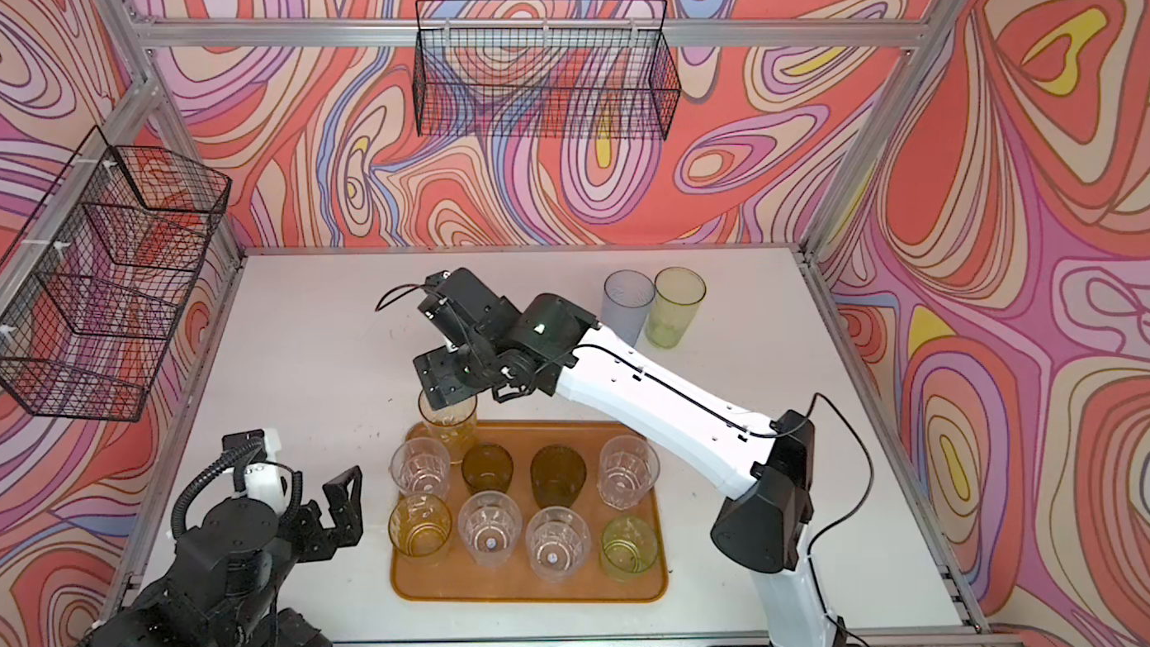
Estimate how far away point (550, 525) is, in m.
0.825
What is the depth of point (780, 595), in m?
0.588
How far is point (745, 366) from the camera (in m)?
1.055
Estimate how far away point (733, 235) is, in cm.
126.4
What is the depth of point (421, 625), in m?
0.807
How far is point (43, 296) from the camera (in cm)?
70.2
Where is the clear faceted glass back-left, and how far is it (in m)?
(423, 466), 0.912 m
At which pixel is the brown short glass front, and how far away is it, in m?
(485, 466), 0.858 m
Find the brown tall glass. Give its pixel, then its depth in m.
(557, 471), 0.849 m
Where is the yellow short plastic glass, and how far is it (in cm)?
(419, 525), 87.0 cm
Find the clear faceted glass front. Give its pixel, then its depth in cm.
(489, 522), 87.0 cm
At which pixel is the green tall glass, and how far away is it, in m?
(679, 291), 0.983 m
